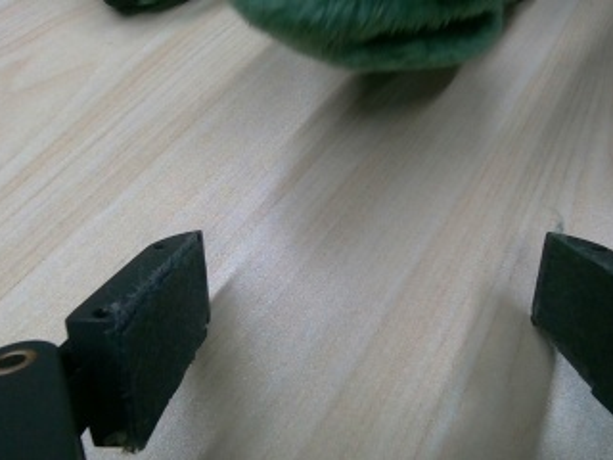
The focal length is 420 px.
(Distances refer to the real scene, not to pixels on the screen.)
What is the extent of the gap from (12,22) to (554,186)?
0.656 feet

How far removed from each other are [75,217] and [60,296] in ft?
0.08

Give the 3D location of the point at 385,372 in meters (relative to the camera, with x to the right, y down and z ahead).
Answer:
(0.019, 0.033, 0.095)

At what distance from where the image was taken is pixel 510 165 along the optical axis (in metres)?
0.12

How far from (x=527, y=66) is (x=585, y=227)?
0.07 m

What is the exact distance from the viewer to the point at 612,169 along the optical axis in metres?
0.12

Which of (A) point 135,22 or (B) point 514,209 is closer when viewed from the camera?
(B) point 514,209

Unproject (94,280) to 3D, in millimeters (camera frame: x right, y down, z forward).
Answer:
(-54, 13, 110)

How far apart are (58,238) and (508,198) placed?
126mm

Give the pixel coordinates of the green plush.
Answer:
(380, 33)

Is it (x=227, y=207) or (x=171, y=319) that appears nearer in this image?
(x=171, y=319)

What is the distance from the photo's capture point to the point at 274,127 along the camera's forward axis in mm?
132

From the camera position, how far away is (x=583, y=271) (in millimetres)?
68

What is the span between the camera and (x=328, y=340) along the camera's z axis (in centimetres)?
9.9

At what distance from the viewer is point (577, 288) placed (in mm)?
70

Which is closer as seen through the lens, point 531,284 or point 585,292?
point 585,292

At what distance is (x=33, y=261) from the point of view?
114 mm

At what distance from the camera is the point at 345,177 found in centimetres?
12.1
